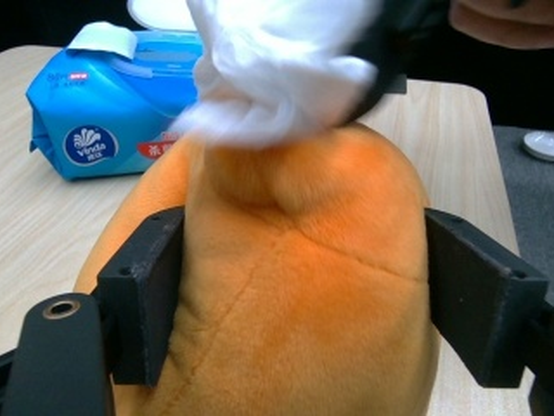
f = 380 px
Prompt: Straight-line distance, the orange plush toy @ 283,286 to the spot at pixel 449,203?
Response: 8.3 inches

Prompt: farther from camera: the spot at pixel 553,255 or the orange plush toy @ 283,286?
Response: The spot at pixel 553,255

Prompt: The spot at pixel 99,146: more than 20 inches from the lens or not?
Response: No

